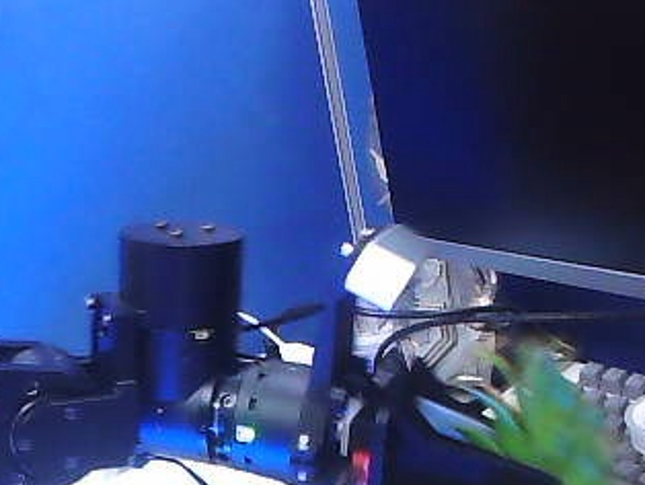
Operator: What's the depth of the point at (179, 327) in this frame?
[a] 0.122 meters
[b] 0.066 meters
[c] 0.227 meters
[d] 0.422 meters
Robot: [d] 0.422 meters
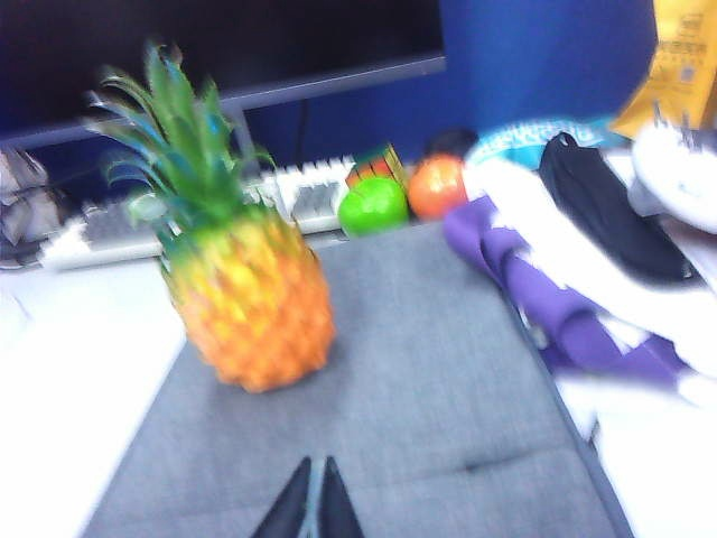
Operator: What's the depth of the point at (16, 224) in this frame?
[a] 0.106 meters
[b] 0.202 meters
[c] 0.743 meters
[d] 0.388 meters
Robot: [c] 0.743 meters
